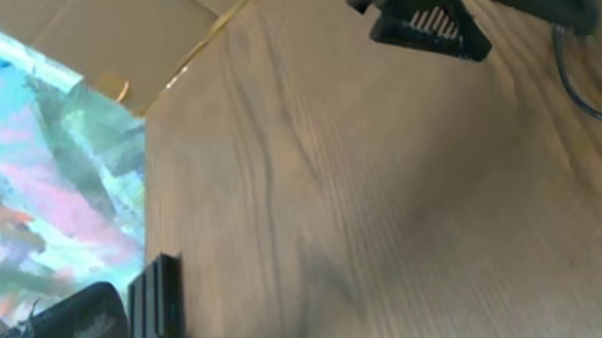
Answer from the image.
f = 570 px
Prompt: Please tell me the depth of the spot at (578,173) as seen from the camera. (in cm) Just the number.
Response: 34.0

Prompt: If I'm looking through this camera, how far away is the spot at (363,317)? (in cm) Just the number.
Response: 42.9

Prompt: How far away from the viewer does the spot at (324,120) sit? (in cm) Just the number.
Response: 57.5

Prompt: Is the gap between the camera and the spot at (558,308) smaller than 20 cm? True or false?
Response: False

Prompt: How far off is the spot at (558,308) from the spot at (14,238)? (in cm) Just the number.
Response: 99.9

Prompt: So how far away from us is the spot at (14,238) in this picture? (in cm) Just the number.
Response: 108.9

